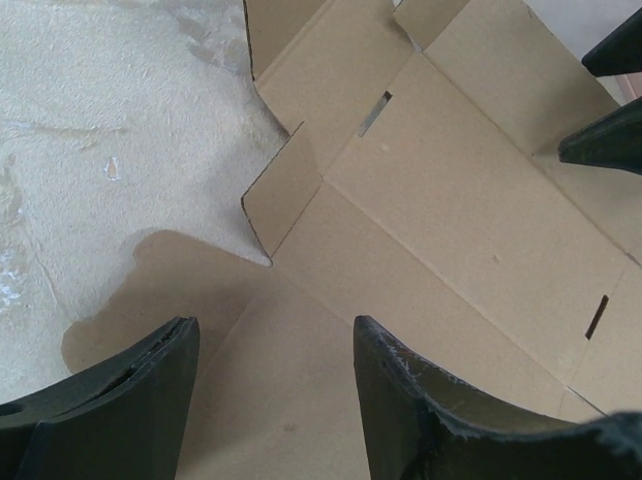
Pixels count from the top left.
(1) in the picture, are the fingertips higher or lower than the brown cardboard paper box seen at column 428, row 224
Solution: lower
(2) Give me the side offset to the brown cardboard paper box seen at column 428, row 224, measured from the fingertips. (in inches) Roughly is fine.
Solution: 3in right
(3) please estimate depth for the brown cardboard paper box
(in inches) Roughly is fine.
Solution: 9in
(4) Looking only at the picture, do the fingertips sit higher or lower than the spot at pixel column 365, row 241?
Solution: lower
